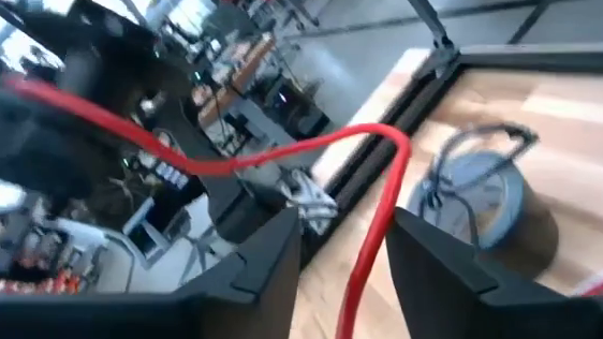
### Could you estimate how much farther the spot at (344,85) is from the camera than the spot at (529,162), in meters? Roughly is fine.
2.45 metres

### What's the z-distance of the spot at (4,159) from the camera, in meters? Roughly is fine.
0.20 metres

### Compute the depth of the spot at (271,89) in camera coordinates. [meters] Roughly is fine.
2.50 metres

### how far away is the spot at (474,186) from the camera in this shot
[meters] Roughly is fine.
0.28 metres

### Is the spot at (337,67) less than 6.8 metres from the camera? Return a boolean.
True

